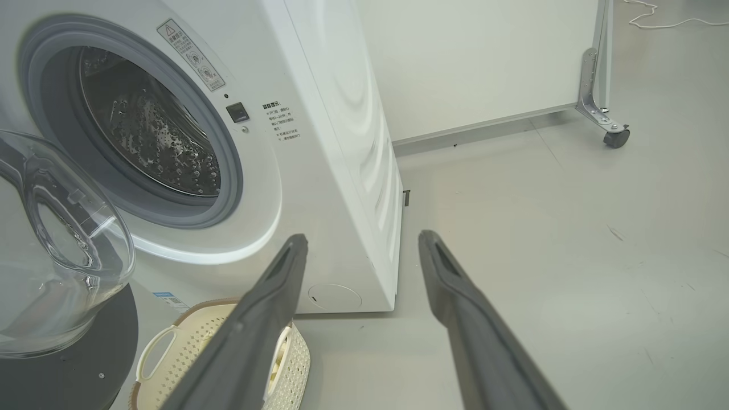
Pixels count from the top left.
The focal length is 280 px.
Input: How far is the basket at (188, 341) located from the machine at (330, 114) in inches?
Output: The distance is about 21.7 inches.
Input: Straight-line distance, the caster at (618, 136) to pixel (224, 298) in inches?
Output: Around 41.5 inches, point to point.
Input: Which has the larger distance to the camera, pixel (60, 17) or the basket at (188, 341)?
Output: The basket at (188, 341), by depth.
Input: What's the distance from my viewpoint to pixel (379, 314) in inches?
Output: It's roughly 23.4 inches from the lens.
Input: Which of these is closer to the viewer: the machine at (330, 114) or the caster at (618, 136)?
Output: The machine is closer to the camera.
